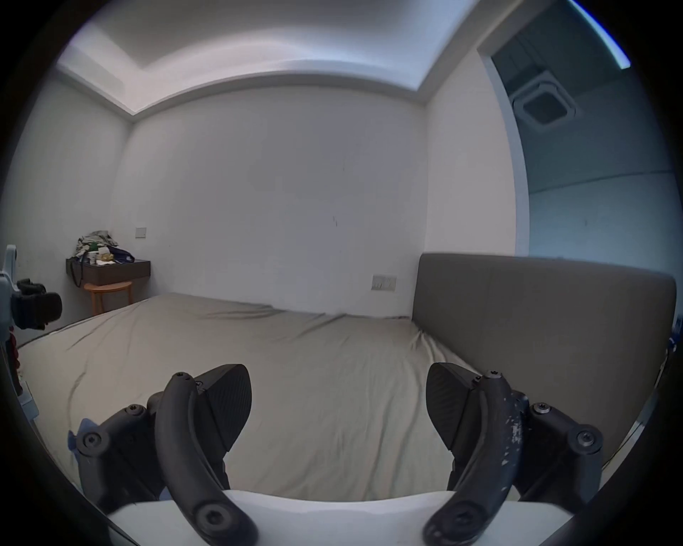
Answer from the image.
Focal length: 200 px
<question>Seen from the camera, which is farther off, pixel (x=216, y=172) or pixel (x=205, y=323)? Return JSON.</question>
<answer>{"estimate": "pixel (x=216, y=172)"}</answer>
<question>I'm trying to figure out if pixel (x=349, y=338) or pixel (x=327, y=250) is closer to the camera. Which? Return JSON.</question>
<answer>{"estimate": "pixel (x=349, y=338)"}</answer>
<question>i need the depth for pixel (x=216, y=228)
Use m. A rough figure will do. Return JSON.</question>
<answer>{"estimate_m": 1.3}</answer>
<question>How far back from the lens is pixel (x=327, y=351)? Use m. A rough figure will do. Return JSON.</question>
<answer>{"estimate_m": 0.9}</answer>
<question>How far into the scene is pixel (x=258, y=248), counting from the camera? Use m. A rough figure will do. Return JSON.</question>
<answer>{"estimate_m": 1.3}</answer>
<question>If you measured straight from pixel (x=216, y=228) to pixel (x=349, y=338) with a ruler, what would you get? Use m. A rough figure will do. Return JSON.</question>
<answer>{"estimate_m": 1.2}</answer>
